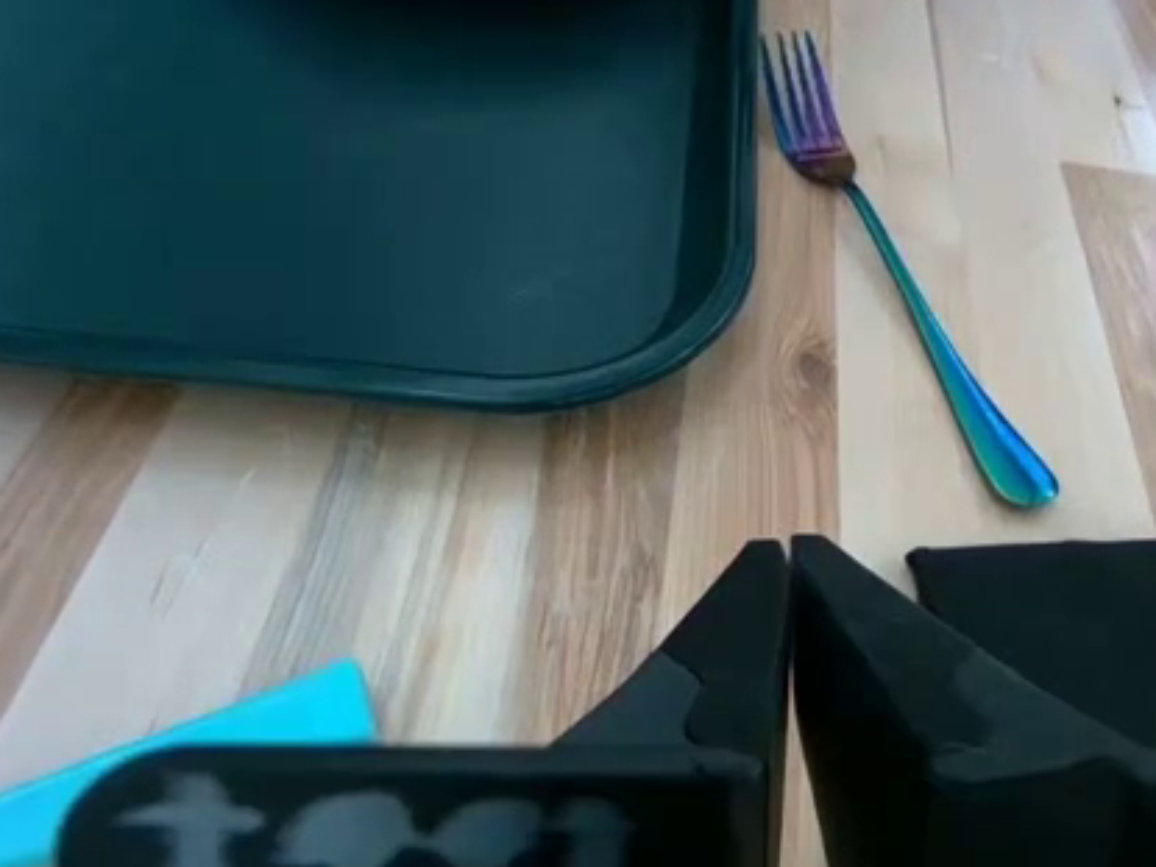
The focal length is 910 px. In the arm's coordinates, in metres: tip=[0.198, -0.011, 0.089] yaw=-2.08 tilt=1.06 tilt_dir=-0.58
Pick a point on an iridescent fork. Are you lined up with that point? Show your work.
Iridescent fork: pixel (990, 436)
Where the gripper would land if lowered vertically: (703, 828)
Error right in the image ≈ 0.077 m
Error up in the image ≈ 0.102 m
Image right, in the arm's axes = (cos(yaw), sin(yaw)) = (cos(-2.08), sin(-2.08)) = (-0.487, -0.873)
Image up, in the arm's axes = (-sin(yaw), cos(yaw)) = (0.873, -0.487)
Move = error right × image right + error up × image up = 0.077 × (-0.487, -0.873) + 0.102 × (0.873, -0.487) = (0.052, -0.117) m
Target = tip + move = (0.198, -0.011) + (0.052, -0.117) = (0.250, -0.128) m
Length of the move = √(0.052² + (-0.117)²) = 0.128 m
Lined up (within 0.02 m)? 0.128 ≥ 0.02, so no
